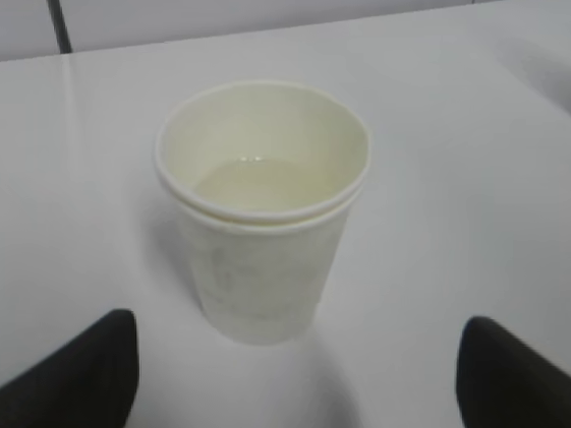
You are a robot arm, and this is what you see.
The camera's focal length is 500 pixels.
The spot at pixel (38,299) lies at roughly 8.2 inches from the camera.
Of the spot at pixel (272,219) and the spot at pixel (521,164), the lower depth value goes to the spot at pixel (272,219).
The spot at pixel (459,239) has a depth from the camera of 9.7 inches.
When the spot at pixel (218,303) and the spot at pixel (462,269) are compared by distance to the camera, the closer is the spot at pixel (218,303).
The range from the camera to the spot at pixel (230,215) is 5.4 inches.
